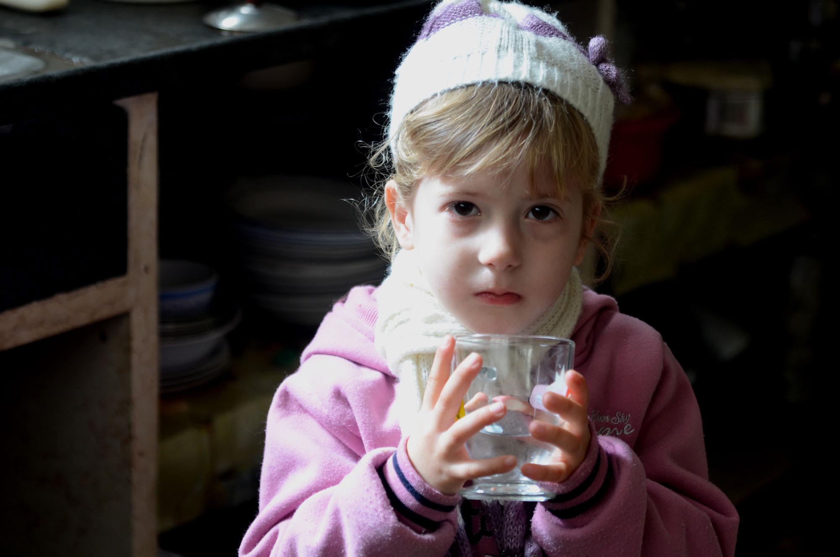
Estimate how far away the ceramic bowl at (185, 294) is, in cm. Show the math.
Edges: (182, 260), (182, 319)
Physical size ≈ 5.0 cm
Apparent size = 319 − 260 = 59 px
Focal length ≈ 2570 px
Depth = focal length × physical size / apparent size = 2570 × 5.0 / 59 = 217.8 cm
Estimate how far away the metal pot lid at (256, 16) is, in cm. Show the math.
Edges: (204, 16), (298, 16)
Physical size ≈ 7.3 cm
Apparent size = 298 − 204 = 94 px
Depth = focal length × physical size / apparent size = 2570 × 7.3 / 94 = 199.6 cm
